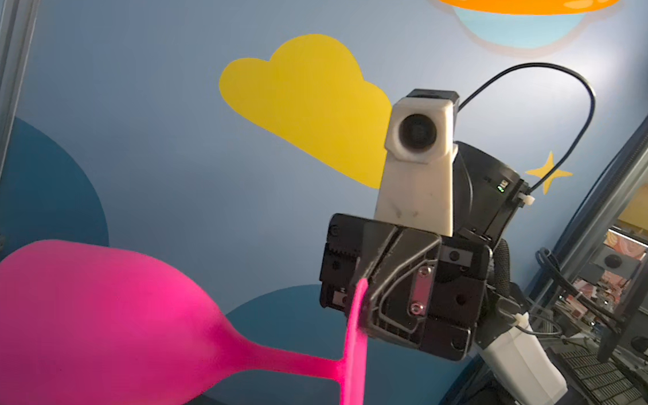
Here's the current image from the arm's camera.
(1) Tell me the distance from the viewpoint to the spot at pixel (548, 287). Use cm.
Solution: Depth: 74.0 centimetres.
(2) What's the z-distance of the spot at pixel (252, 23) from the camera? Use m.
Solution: About 0.637 metres.
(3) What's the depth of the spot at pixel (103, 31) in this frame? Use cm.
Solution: Roughly 62.2 centimetres from the viewpoint.
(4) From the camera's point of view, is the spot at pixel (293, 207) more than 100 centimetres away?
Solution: No
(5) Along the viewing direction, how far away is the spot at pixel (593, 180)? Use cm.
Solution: Its depth is about 73.4 centimetres.
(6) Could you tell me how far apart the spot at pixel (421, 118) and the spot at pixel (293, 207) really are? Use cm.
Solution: About 49.9 centimetres.
